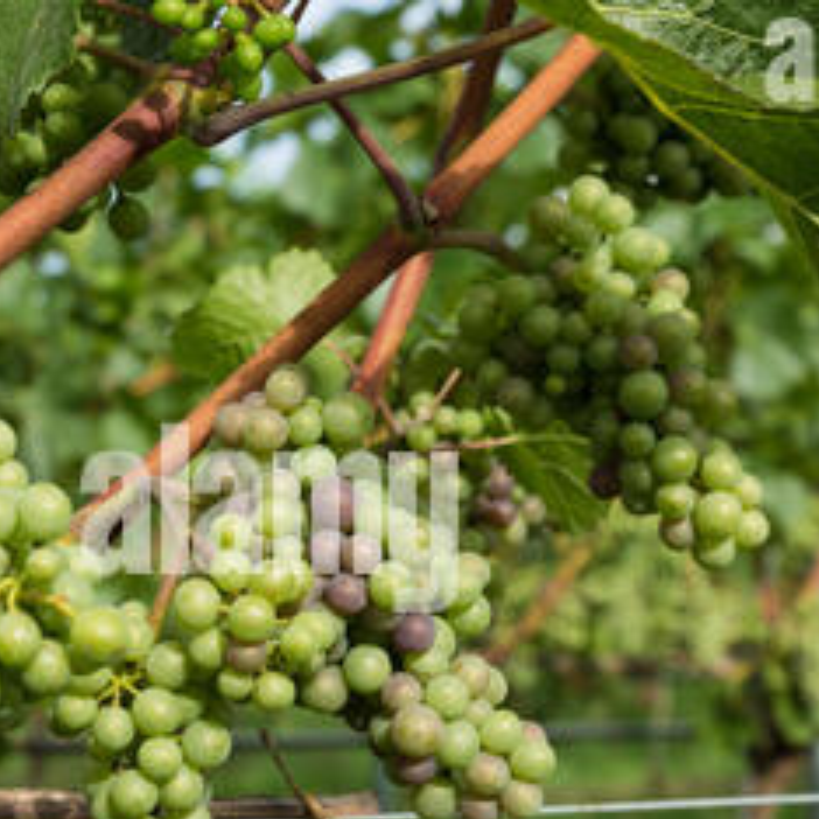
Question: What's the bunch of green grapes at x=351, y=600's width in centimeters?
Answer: 7

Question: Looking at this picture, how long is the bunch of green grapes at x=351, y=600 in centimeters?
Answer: 12

